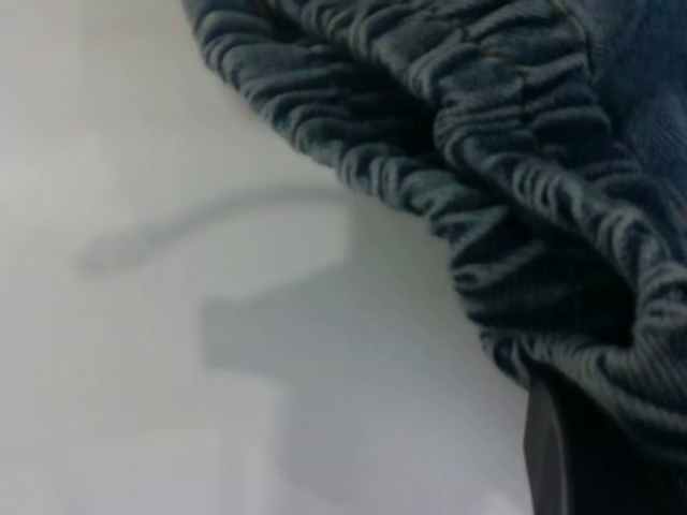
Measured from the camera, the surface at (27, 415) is 15.7 cm away.
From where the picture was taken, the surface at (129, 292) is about 15.7 cm away.
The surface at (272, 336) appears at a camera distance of 16.0 cm.
